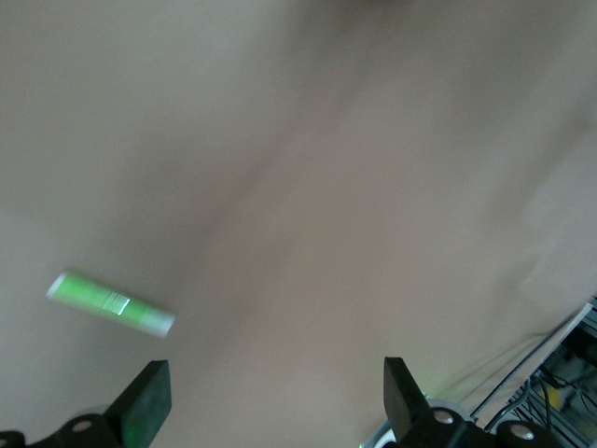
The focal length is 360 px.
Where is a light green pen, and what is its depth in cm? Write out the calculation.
Location: (73, 289)
Edges: (53, 283), (171, 324)
Span in pixels = sqrt((171 - 53)^2 + (324 - 283)^2) = 125 px
Real span ≈ 13.5 cm
Depth = focal length * real span / span in pixels = 360 * 13.5 / 125 = 38.9 cm
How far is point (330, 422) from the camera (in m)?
0.595
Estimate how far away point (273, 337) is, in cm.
50.0
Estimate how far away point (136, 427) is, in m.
0.120
